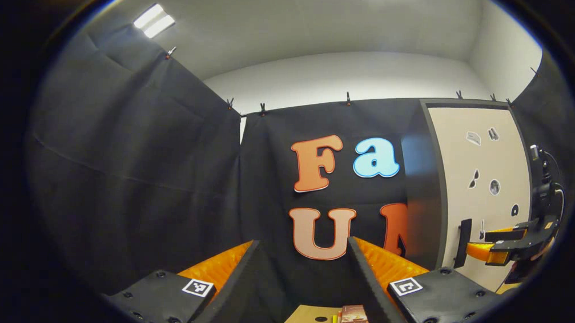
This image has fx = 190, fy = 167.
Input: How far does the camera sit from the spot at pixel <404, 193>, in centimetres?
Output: 67.7
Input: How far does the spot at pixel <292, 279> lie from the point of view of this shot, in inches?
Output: 30.8
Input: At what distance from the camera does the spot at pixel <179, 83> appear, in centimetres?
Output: 69.4
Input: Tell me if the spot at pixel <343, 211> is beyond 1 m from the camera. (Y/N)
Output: N.
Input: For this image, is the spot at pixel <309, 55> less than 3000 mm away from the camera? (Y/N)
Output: Y.
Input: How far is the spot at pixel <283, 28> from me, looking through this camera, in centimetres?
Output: 157.2
